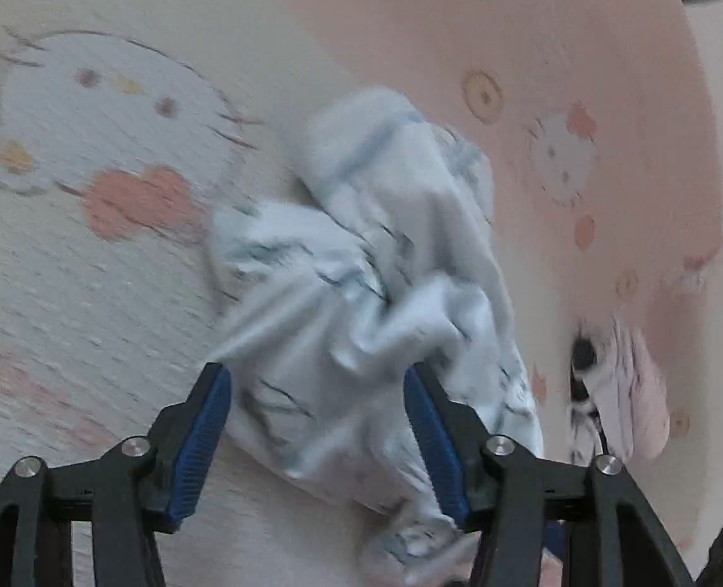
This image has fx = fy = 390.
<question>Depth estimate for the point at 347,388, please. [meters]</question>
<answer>0.137m</answer>
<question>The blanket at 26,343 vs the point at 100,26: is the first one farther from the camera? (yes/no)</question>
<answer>No</answer>
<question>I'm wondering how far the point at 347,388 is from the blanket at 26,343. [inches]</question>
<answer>4.5in</answer>
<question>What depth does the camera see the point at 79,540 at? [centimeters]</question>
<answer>8.7cm</answer>
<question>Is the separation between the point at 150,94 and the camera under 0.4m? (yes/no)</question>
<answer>Yes</answer>
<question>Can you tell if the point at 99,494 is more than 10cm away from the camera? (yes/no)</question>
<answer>No</answer>
